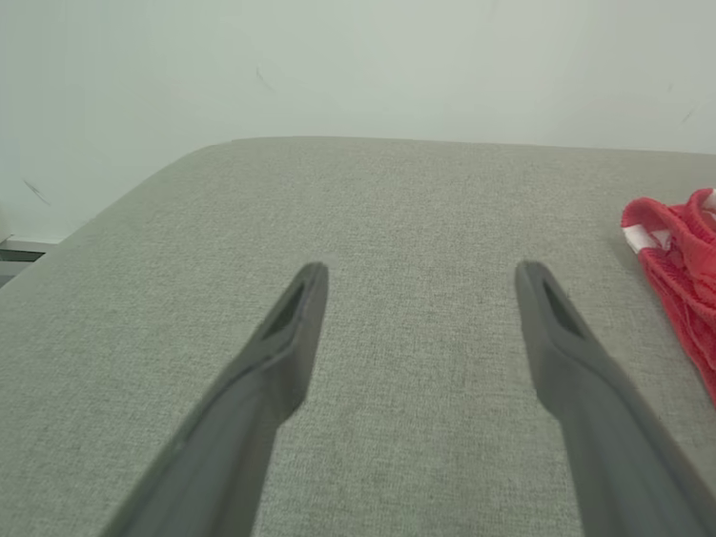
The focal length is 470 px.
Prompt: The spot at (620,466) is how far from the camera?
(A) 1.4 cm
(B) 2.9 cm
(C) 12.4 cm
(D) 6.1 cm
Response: D

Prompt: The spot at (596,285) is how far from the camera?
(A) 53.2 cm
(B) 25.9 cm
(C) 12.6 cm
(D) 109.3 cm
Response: B

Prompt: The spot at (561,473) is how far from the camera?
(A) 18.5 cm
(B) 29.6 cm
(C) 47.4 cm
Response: A

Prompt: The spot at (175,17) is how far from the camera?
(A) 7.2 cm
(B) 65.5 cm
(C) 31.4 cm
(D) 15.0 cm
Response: B

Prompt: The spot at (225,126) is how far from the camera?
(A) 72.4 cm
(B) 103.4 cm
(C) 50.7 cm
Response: A

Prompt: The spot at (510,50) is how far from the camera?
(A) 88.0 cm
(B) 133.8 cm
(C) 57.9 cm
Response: C

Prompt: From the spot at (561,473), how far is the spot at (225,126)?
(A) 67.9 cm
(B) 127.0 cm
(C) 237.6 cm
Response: A

